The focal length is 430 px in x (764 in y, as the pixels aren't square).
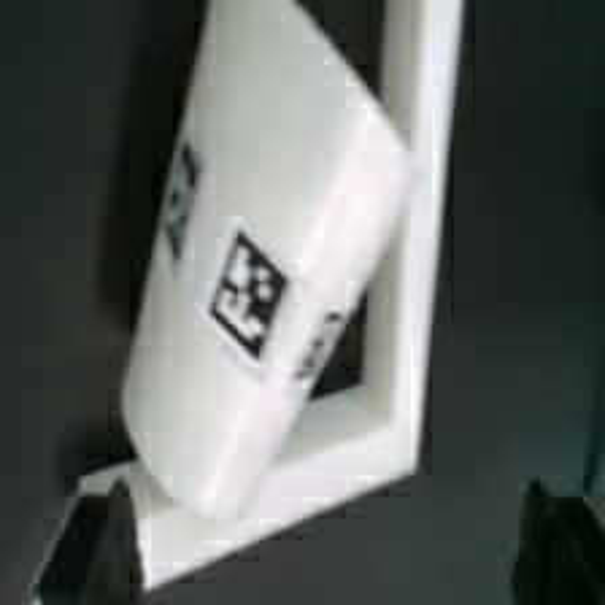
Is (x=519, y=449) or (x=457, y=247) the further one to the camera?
(x=519, y=449)

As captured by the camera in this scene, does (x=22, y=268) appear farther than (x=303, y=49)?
Yes

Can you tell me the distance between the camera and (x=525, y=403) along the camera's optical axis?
0.331 meters

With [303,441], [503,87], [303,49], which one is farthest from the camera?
[503,87]

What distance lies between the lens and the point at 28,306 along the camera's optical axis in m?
0.176

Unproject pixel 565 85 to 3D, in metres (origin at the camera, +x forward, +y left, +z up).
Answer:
(0.287, -0.174, 0.080)

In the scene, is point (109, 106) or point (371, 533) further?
point (371, 533)

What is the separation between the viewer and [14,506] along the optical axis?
18.8 cm

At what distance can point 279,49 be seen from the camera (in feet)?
0.417

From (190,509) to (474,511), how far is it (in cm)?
24.6

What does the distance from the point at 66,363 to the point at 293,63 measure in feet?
0.424

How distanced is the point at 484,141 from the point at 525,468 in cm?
16.9

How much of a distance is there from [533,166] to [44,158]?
28.3 centimetres

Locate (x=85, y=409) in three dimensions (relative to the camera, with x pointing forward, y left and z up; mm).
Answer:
(193, 100, -28)

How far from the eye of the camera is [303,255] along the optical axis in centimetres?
14.0

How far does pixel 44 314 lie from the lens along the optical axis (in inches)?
7.06

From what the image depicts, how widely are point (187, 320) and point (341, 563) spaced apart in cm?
17.3

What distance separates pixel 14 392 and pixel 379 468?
0.174m

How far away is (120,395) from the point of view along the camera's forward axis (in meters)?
0.198

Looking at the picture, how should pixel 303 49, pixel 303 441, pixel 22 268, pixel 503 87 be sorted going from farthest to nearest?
pixel 503 87
pixel 303 441
pixel 22 268
pixel 303 49

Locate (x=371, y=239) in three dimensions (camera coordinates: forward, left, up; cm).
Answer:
(15.0, -2.3, 1.2)

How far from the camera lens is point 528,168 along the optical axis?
28.6cm

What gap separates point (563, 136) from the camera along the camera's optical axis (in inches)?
11.63
